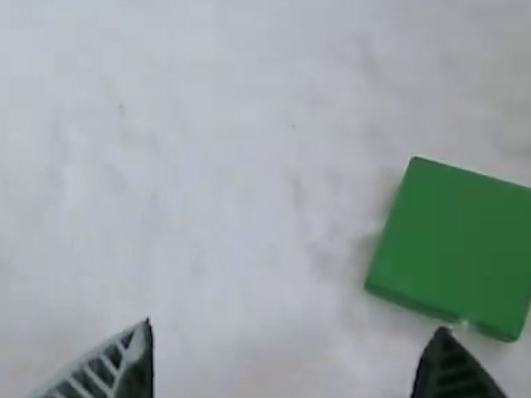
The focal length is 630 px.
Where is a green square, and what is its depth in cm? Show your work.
Pixel: (464, 244)
Endpoints: (439, 317), (486, 176)
Apparent size = sqrt((486 - 439)**2 + (317 - 176)**2) = 149 px
True size ~ 3.6 cm
Depth = focal length * true size / apparent size = 630 * 3.6 / 149 = 15.2 cm
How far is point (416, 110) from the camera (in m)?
0.171
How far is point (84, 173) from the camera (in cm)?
19.3
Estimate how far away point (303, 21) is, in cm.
18.9
